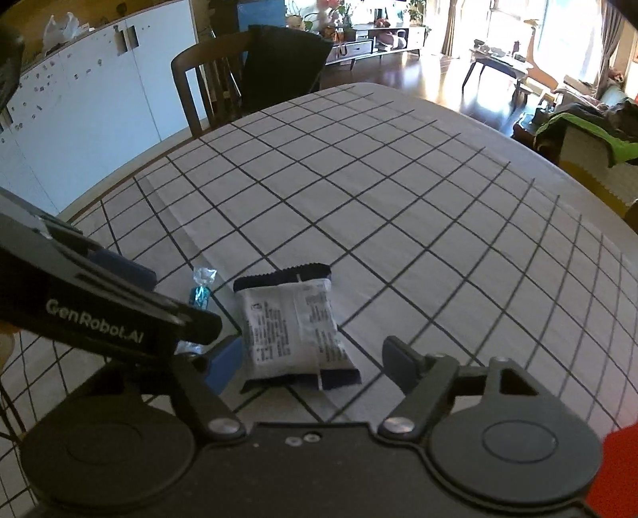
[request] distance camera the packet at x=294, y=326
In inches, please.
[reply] 6.5 inches or so.
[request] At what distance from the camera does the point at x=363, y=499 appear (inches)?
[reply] About 1.5 inches from the camera.
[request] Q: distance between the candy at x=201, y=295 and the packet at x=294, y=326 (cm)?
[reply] It's about 6.7 centimetres.
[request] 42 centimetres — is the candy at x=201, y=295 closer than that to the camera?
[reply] yes
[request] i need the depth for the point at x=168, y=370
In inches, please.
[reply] The depth is 3.0 inches.
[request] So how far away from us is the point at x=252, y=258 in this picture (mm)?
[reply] 215 millimetres.
